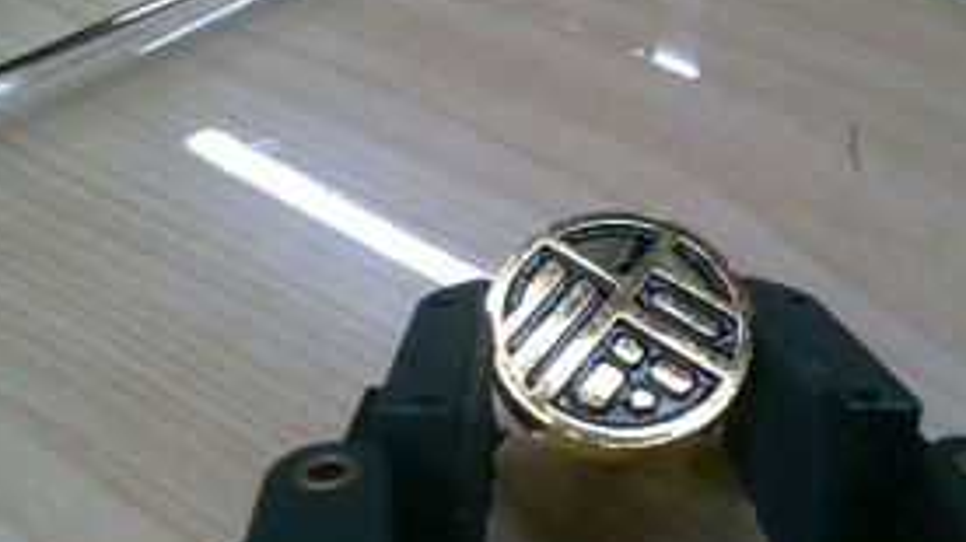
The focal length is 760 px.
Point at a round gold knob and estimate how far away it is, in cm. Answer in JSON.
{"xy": [614, 305], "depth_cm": 8.4}
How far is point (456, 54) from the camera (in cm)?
16.0
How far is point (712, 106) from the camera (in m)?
0.15
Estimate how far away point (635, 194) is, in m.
0.14
